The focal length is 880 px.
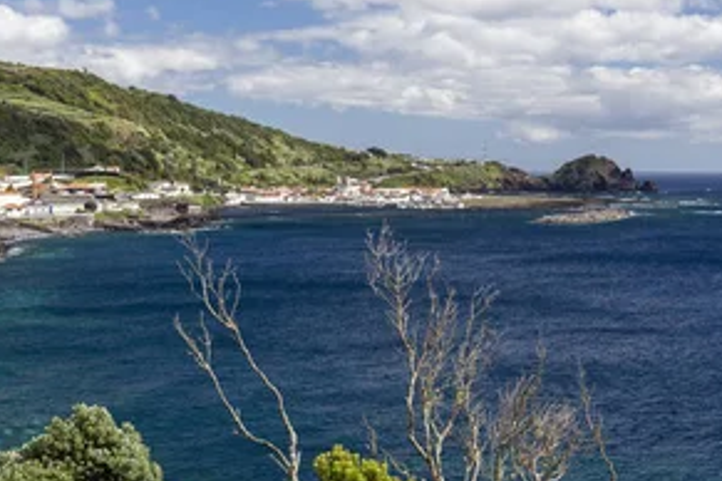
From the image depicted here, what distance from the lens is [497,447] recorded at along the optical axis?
57.8 feet

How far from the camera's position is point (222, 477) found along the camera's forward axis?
4243 cm

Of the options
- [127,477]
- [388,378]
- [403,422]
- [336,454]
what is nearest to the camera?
[336,454]

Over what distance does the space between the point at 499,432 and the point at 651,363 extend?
51109 millimetres

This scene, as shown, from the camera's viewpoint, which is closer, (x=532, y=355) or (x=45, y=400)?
(x=45, y=400)

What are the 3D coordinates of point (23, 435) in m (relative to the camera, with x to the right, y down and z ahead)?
(-18.32, 10.55, 47.48)

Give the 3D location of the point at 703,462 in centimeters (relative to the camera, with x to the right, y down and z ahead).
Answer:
(1614, 1042, 4628)

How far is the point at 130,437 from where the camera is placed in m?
29.5

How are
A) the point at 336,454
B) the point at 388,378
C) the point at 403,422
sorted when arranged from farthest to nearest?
the point at 388,378
the point at 403,422
the point at 336,454

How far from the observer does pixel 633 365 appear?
65461 millimetres

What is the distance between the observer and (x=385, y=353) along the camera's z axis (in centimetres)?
6831

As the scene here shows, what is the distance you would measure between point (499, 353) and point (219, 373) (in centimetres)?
2069

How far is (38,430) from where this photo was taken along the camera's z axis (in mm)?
48510

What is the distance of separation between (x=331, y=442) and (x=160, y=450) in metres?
8.79

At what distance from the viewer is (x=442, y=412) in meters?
52.6

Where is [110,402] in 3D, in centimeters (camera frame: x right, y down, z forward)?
(-1551, 998, 5439)

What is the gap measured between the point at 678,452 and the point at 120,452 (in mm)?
30220

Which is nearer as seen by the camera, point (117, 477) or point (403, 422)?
point (117, 477)

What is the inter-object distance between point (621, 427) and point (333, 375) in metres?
18.9

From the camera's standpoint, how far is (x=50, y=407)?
53.2 meters

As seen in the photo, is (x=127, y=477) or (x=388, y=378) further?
(x=388, y=378)

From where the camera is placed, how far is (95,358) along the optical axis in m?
65.9

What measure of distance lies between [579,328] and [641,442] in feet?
99.9
